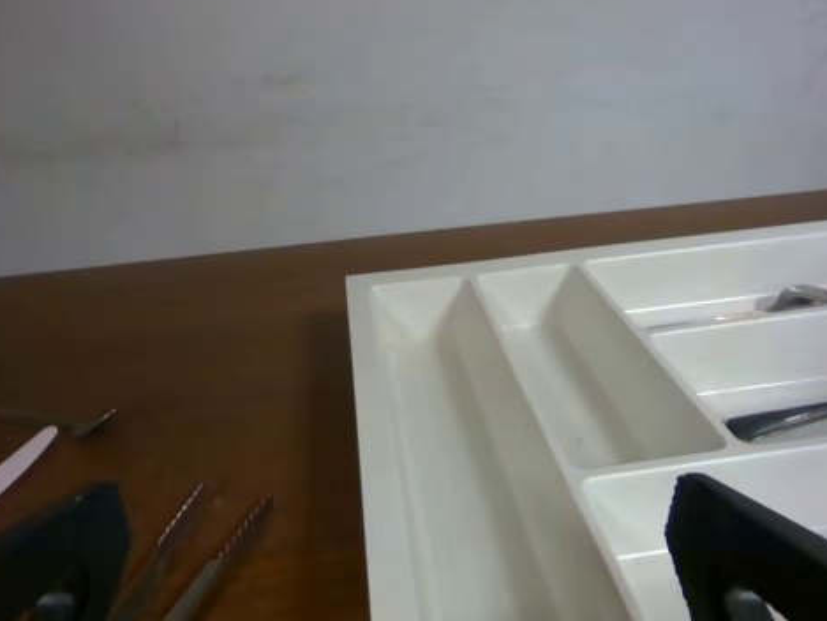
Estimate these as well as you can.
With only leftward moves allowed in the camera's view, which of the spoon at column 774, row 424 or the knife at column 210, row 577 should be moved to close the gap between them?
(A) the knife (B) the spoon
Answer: (B)
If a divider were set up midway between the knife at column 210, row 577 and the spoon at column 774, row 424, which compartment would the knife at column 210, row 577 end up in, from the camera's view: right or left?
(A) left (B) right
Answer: (A)
